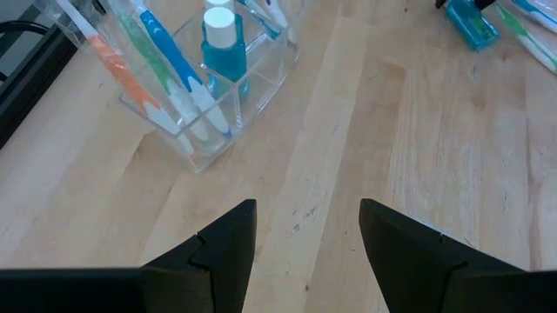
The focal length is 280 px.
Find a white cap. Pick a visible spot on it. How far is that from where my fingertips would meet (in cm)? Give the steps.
Where the fingertips would meet: pixel (306, 208), depth ≈ 11.0 cm
White cap: pixel (219, 17), depth ≈ 20.6 cm
Forward = object depth - fingertip depth = 20.6 - 11.0 = 9.6 cm
Right of the fingertips ≈ -5.5 cm
Down from the fingertips ≈ -12.3 cm
Straight-line distance = √(forward² + right² + down²) = √(9.6² + (-5.5)² + (-12.3)²) = 16.5 cm
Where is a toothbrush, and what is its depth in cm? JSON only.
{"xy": [161, 37], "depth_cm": 19.0}
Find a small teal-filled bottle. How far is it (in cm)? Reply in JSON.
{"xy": [223, 44], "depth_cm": 21.7}
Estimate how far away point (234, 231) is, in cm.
7.7
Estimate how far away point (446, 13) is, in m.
0.357
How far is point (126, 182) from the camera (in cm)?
25.3
